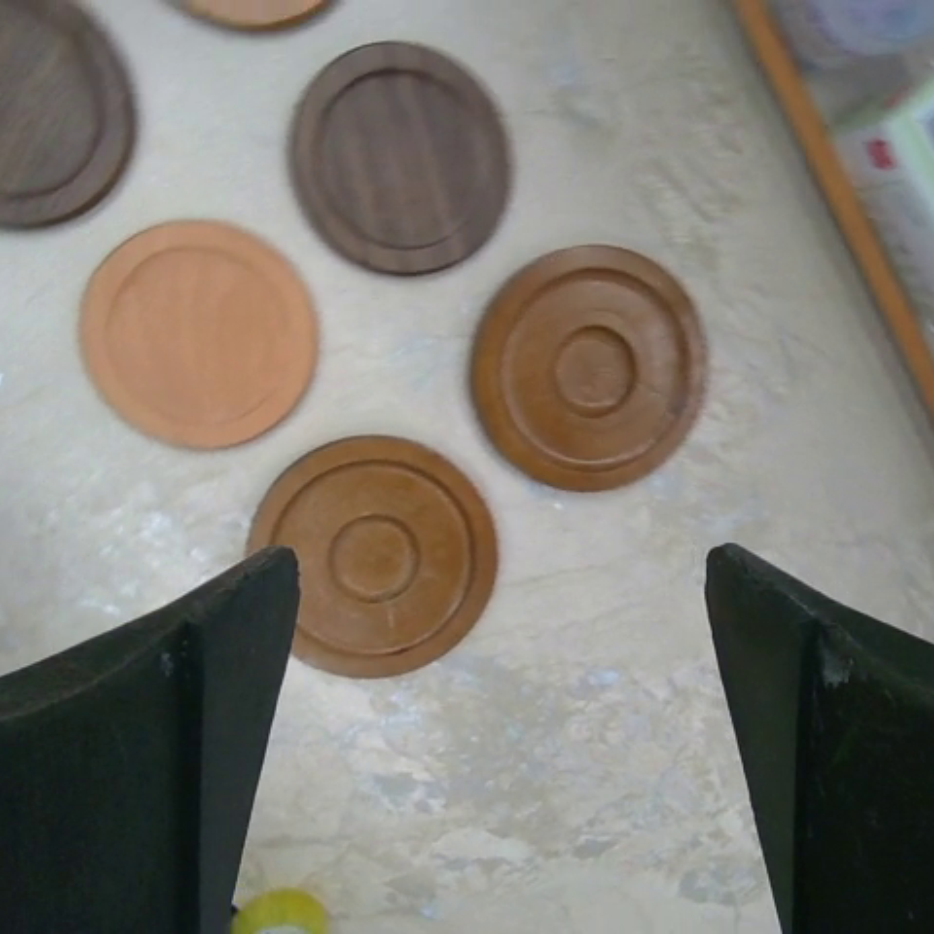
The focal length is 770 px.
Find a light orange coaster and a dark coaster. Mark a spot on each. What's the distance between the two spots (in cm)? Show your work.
Light orange coaster: pixel (197, 322), depth ≈ 30.4 cm
Dark coaster: pixel (401, 170), depth ≈ 31.0 cm
Offset in the image plane ≈ 10.2 cm
Depth offset = 31.0 - 30.4 = 0.6 cm
Straight-line distance = √(offset in the image plane² + depth offset²) = √(10.2² + 0.6²) = 10.2 cm
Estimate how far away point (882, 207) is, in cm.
33.5
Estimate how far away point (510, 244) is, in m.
0.33
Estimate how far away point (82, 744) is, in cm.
7.5
